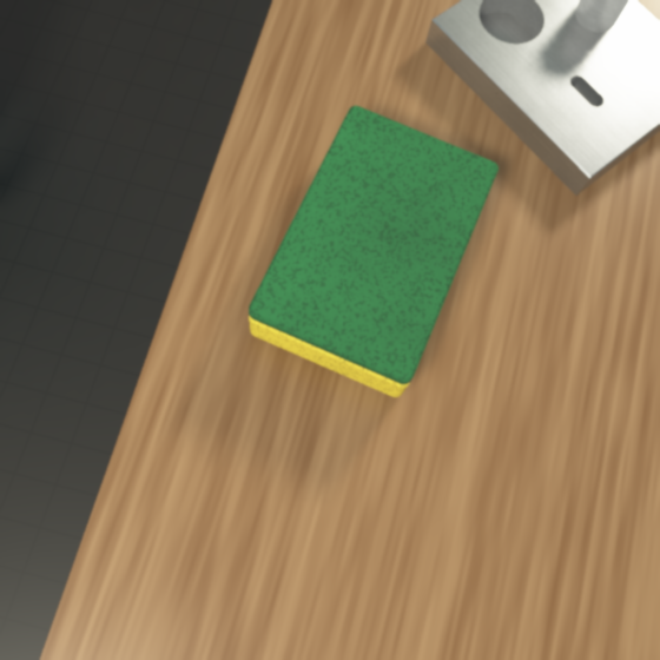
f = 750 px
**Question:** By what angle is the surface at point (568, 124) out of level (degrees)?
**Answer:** 0 degrees

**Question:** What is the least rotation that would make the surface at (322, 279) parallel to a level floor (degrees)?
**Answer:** 0 degrees

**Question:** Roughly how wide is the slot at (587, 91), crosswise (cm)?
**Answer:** 0.7cm

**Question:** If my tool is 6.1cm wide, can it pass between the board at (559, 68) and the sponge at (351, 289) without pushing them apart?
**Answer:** nope

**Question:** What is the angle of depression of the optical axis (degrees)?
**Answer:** 71 degrees

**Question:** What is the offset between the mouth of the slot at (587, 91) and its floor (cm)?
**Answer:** 0.7cm

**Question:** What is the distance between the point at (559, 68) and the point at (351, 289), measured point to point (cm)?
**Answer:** 13.9cm

